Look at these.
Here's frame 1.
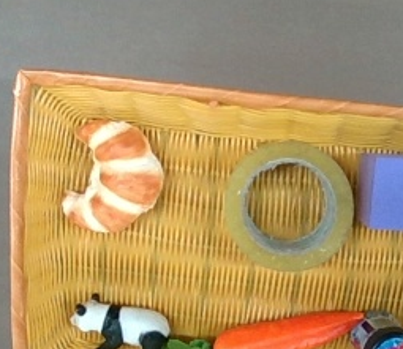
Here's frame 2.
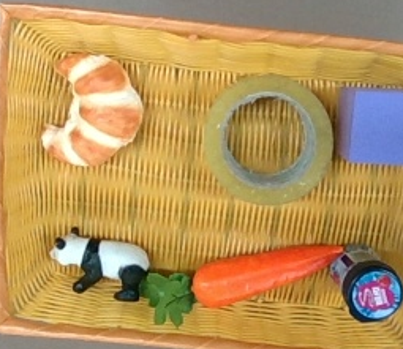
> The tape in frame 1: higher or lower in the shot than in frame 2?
Lower.
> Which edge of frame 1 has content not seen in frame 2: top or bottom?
Top.
